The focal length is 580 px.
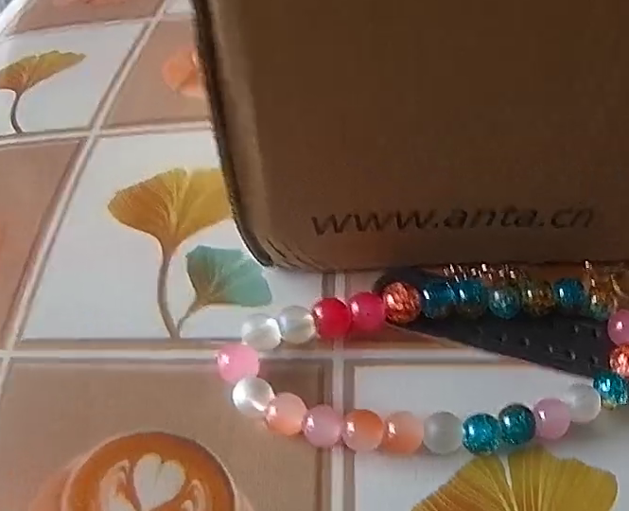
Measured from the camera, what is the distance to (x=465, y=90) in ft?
0.38

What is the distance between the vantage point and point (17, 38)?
0.28 m

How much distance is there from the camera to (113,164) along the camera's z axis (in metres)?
0.20

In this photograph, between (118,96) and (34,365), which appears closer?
(34,365)

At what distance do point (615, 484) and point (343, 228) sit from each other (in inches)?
3.75

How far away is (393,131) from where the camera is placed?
126mm

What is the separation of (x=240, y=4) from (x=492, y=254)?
98mm

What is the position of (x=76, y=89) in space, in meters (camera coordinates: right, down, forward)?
(-0.107, -0.078, 0.240)

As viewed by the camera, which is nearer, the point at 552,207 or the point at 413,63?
the point at 413,63

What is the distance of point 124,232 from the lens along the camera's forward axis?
18.1cm

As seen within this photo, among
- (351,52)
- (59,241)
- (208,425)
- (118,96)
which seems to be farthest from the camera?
(118,96)

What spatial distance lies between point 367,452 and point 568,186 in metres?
0.08

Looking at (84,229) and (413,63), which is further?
(84,229)

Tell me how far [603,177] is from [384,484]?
0.09m

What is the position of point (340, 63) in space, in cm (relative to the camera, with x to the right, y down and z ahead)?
(0.4, -3.9, 11.2)

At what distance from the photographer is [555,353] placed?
5.65 inches

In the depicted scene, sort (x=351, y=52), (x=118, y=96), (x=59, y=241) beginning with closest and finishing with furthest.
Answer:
(x=351, y=52) → (x=59, y=241) → (x=118, y=96)

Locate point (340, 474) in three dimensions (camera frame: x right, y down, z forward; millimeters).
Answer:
(5, 50, 128)

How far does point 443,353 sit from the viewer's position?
0.484 ft

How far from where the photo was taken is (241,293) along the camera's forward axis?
0.535 ft

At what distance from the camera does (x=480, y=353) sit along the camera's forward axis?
0.15 metres

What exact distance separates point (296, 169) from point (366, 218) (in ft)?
0.08

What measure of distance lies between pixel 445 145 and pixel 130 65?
17.7 centimetres
